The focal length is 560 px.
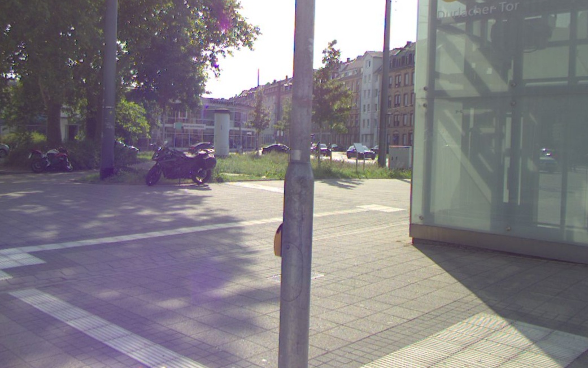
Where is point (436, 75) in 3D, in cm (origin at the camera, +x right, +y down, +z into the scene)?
(210, -159, 893)

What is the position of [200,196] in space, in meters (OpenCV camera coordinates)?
(-2.23, 0.29, 13.16)

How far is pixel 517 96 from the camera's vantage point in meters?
8.31

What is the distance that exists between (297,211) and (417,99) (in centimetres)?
379

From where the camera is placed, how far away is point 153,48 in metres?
18.4

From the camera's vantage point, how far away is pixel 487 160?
8574 mm

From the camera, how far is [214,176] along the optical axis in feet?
57.4

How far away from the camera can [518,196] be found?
8376 mm

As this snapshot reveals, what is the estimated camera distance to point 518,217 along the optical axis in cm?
841

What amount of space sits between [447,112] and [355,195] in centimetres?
707

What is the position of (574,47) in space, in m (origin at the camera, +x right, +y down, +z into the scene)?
(3.52, -1.70, 7.88)

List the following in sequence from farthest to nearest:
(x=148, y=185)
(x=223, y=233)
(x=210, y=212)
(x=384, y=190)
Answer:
(x=384, y=190) → (x=148, y=185) → (x=210, y=212) → (x=223, y=233)

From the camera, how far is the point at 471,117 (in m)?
8.69

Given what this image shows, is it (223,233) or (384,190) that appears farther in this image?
(384,190)

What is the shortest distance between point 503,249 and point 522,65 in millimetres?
2446

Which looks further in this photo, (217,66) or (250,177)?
(217,66)

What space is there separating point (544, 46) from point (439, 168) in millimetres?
2115

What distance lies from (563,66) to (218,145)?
137 feet

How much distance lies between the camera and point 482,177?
9153 millimetres

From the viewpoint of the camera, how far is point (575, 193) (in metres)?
7.98

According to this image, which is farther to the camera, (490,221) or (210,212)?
(210,212)

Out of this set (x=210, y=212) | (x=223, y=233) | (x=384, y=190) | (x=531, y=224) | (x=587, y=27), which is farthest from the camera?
(x=384, y=190)

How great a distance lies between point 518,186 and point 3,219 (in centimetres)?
782
